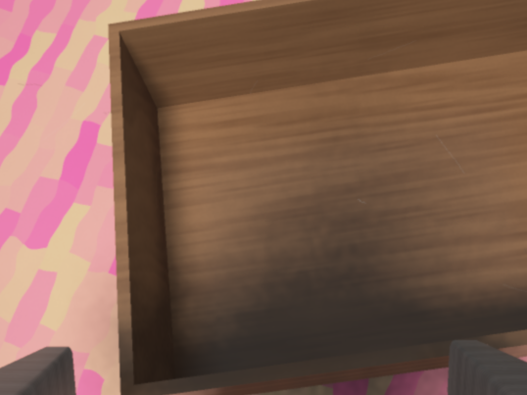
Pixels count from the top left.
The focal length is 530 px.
Query: what's the in-plane offset to the tray seen at (342, 189) from the tool tip's line
Measure in inches.
Result: Right 1.2 inches, up 1.2 inches.
Query: Am I, at my fingertips, closer than 8 inches to point (407, 245)? Answer yes or no.
Result: Yes.
Query: is point (460, 168) left of the jaws
Answer yes or no.
Result: No.
Query: Camera frame question: should the TCP go up or down to point at point (460, 168)?
Result: Up.
Query: How far does the hand need to go straight ahead to be even with the tray seen at (342, 189) (inches)?
Result: 3.3 inches.
Query: What's the depth of point (460, 168) in this frame (inches)?
Result: 7.6 inches.
